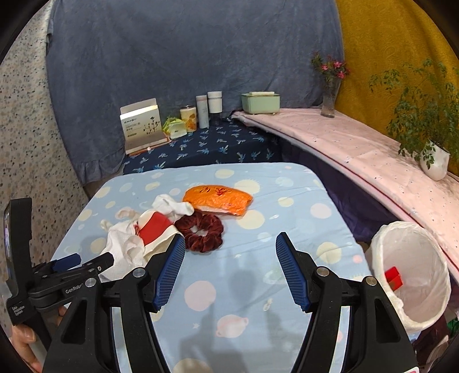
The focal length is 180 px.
Question: Length of the orange plastic bag? Reply in plain English.
Answer: The longest side of the orange plastic bag is approximately 5.4 in.

Question: How far is the orange plastic bag at pixel (212, 198) located from the dark red scrunchie at pixel (204, 222)? Reply in plain English.
Answer: The vector from the orange plastic bag at pixel (212, 198) to the dark red scrunchie at pixel (204, 222) has a length of 2.5 in.

Question: Say which is nearer to the lens: the orange plastic bag or the dark red scrunchie. Reply in plain English.
Answer: Between the orange plastic bag and the dark red scrunchie, the one closer to the camera is the dark red scrunchie.

Question: please estimate depth for the box at pixel (140, 121)
Reply in plain English.
Answer: Measured from the camera, the box at pixel (140, 121) is 30.8 in away.

